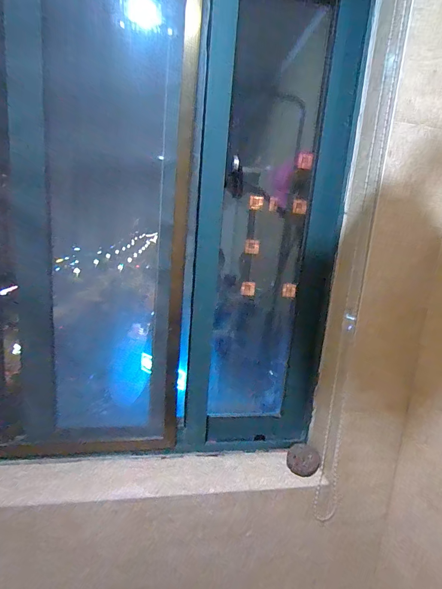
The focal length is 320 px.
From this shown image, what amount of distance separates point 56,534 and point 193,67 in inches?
37.89

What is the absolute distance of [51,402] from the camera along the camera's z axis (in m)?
0.77

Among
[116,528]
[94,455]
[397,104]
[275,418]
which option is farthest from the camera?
[275,418]

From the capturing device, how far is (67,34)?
0.62 meters

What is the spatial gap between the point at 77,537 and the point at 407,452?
29.36 inches

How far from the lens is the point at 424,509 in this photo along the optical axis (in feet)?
2.23

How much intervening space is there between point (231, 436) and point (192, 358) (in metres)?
0.26

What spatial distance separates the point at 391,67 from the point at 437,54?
0.249 feet

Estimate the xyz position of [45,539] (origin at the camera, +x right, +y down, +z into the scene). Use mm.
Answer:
(-345, 482, 629)

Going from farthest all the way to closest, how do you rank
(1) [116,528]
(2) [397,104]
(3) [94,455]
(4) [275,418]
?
(4) [275,418], (3) [94,455], (1) [116,528], (2) [397,104]

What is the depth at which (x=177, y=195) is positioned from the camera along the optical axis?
67.9 cm

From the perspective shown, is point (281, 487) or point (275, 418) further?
point (275, 418)

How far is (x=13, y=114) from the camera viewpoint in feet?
1.89

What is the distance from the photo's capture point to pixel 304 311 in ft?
2.92

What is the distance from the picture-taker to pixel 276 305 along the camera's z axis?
868 millimetres

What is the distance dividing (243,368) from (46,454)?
0.51 meters

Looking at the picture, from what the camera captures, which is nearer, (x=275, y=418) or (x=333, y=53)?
(x=333, y=53)

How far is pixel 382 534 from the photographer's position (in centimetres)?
78.7

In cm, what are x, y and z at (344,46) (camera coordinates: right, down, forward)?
(26.3, -52.8, 67.8)

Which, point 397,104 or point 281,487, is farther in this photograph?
point 281,487

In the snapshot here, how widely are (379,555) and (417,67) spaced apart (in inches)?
42.85

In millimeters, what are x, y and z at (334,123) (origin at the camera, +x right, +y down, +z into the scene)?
(259, -393, 732)

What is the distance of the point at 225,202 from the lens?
724 millimetres
